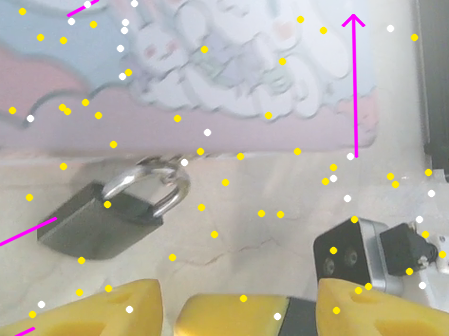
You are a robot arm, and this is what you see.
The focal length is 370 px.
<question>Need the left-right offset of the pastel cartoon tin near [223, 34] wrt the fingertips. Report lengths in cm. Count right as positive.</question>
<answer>-0.4</answer>
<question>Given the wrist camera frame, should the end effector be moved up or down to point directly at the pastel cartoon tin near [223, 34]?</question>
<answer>up</answer>
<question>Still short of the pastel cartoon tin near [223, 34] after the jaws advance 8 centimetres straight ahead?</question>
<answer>No</answer>
